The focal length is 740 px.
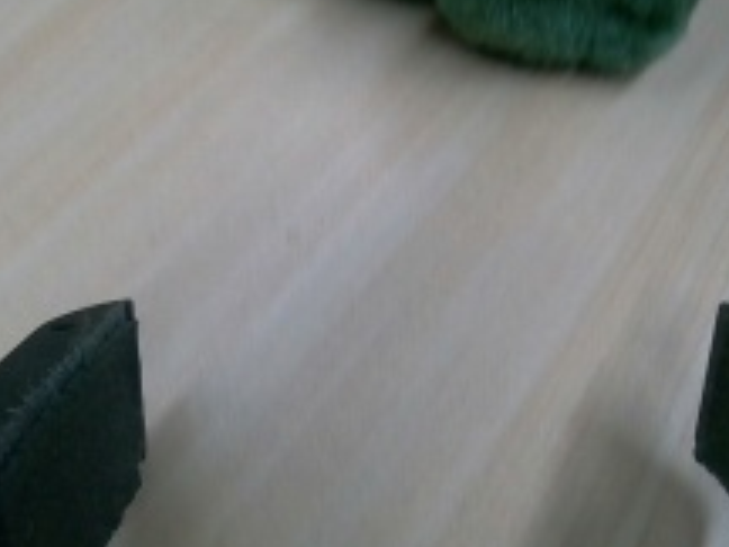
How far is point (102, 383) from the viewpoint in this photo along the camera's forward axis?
0.078m

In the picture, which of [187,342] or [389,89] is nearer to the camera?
[187,342]

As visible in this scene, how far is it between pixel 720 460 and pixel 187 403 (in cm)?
7.3

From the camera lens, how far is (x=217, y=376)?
4.38 inches

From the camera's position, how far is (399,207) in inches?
5.02

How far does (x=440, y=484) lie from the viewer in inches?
4.11

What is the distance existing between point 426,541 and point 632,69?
9.8cm

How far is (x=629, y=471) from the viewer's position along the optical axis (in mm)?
106

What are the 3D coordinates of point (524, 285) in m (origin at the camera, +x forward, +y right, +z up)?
(0.121, 0.026, -0.002)

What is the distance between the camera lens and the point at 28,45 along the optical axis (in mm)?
143

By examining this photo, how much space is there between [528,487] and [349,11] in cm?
9.9

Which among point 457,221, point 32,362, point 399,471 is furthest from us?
point 457,221

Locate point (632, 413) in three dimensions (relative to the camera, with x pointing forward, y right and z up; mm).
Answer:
(110, 41, -21)

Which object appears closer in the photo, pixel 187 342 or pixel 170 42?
pixel 187 342

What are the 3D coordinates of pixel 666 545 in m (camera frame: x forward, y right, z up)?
(0.101, 0.042, -0.038)

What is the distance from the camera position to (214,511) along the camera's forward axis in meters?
0.101

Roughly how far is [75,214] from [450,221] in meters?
0.064

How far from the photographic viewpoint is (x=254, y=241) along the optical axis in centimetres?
12.3

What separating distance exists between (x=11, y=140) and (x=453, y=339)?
3.41 inches

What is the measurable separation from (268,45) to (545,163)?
5.8 centimetres

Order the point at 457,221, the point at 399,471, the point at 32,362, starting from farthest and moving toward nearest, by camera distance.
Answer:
the point at 457,221, the point at 399,471, the point at 32,362

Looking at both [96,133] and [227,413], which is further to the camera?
[96,133]

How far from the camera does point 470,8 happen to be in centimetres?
13.3
